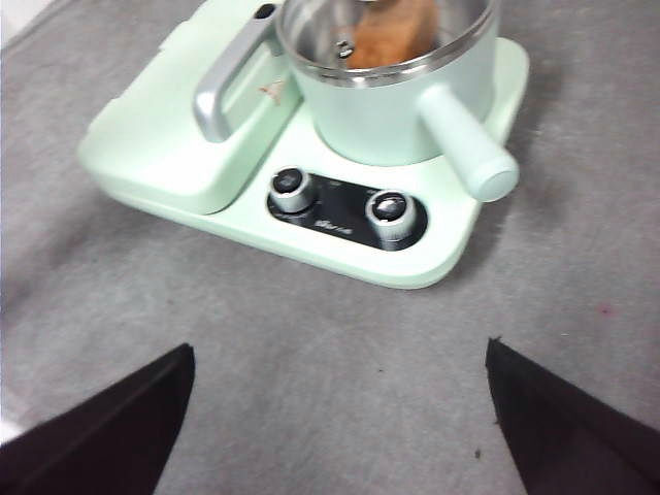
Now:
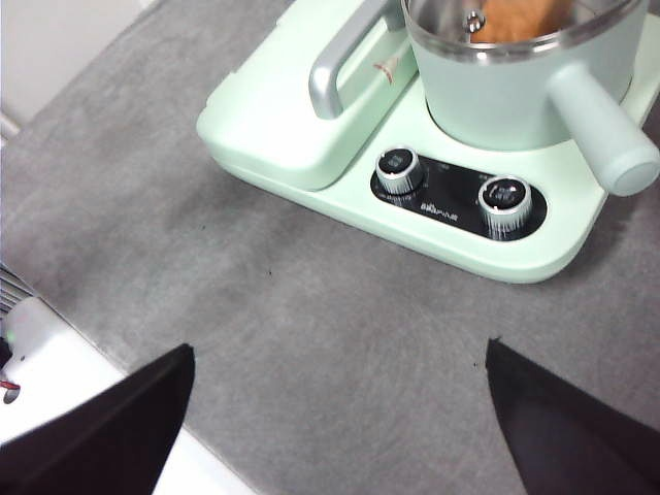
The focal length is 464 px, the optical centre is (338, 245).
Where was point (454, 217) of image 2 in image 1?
[348, 231]
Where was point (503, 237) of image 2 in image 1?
[394, 247]
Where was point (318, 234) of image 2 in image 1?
[219, 258]
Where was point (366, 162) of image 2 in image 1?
[260, 183]
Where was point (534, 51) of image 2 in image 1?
[404, 73]
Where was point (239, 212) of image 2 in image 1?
[134, 242]
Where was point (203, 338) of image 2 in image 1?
[102, 378]
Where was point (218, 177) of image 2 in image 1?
[108, 207]
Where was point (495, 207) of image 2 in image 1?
[383, 220]
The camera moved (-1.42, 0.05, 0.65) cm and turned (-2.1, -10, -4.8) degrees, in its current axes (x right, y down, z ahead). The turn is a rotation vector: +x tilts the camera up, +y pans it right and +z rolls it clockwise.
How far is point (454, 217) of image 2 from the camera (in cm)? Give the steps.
Same point in image 1: (348, 231)
Lens distortion: small
Without the rotation = (348, 231) rotated by (2.1, 10, 4.8) degrees = (432, 218)
Shift in x = 432 − 454 = -22 px
Pixels from centre = 432 − 338 = 94 px
Depth = (focal length × move right − pixels from centre × move ahead) / shift = (464 × (-1.42) − 94 × 0.65) / (-22) = (-658.88 − 61.1) / (-22) = -719.98 / (-22) = 32.7 cm
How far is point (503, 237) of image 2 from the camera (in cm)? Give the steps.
Same point in image 1: (394, 247)
Lens distortion: small
Without the rotation = (394, 247) rotated by (2.1, 10, 4.8) degrees = (479, 238)
Shift in x = 479 − 503 = -24 px
Pixels from centre = 479 − 338 = 141 px
Depth = (focal length × move right − pixels from centre × move ahead) / shift = (464 × (-1.42) − 141 × 0.65) / (-24) = (-658.88 − 91.65) / (-24) = -750.53 / (-24) = 31.3 cm
